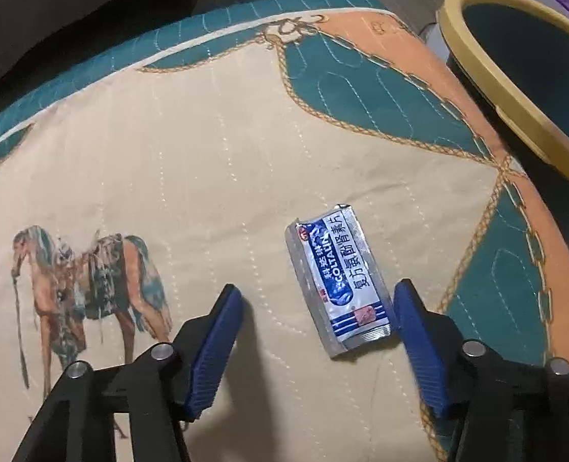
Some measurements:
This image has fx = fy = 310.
Where along the depth axis is the surface at (207, 129), counting from the camera?
=> 16.3 cm
Where along the depth axis is the surface at (410, 171), counting from the camera?
=> 13.7 cm
Where along the depth axis is the surface at (260, 27), counting from the camera?
=> 18.7 cm
Where along the depth axis is the surface at (306, 87), counting from the camera?
=> 16.5 cm
Where along the depth axis is the surface at (425, 108), counting from the camera?
=> 14.9 cm
Where along the depth axis is the surface at (360, 79), counting from the camera?
=> 16.3 cm
Please tell me the depth of the surface at (494, 330) as seen from the camera.
=> 10.3 cm
how far the surface at (360, 79) from the surface at (494, 330)
=> 15.1 cm
